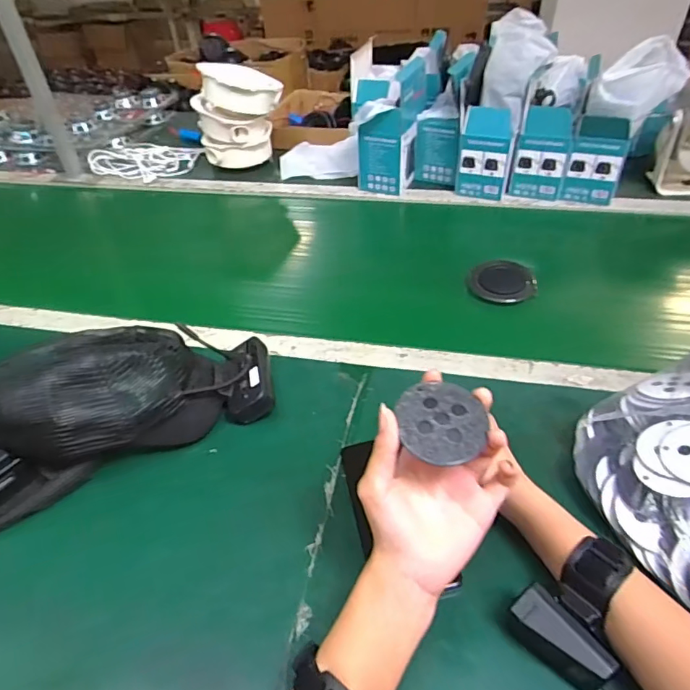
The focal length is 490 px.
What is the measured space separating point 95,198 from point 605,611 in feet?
3.973

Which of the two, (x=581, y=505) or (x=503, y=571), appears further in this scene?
(x=581, y=505)

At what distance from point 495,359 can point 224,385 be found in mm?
315

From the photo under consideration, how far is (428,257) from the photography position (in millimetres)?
1034

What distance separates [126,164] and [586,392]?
99.9 centimetres

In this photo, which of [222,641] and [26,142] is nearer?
[222,641]

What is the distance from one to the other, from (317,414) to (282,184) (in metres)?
0.622

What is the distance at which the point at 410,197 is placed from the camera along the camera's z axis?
91.6cm

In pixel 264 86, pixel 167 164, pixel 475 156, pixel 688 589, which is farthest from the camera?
pixel 167 164

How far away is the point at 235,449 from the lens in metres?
0.517

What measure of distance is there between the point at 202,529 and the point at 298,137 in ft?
3.044

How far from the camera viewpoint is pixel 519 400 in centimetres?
53.5

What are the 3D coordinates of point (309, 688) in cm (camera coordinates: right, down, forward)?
(-2.1, 21.0, 30.2)

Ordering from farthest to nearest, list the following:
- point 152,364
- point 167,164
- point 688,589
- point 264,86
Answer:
point 167,164
point 264,86
point 152,364
point 688,589

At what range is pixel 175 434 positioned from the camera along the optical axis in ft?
1.695

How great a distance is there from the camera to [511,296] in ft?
2.283

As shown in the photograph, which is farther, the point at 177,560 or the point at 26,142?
the point at 26,142

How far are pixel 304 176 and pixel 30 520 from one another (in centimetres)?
76.2

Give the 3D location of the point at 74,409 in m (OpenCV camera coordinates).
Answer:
(-0.248, 0.060, 0.454)

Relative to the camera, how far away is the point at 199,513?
0.469 metres

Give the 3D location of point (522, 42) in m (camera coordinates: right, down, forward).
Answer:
(0.274, -0.467, 0.763)

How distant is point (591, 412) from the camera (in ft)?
1.606

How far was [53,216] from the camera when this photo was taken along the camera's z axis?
124.8 cm
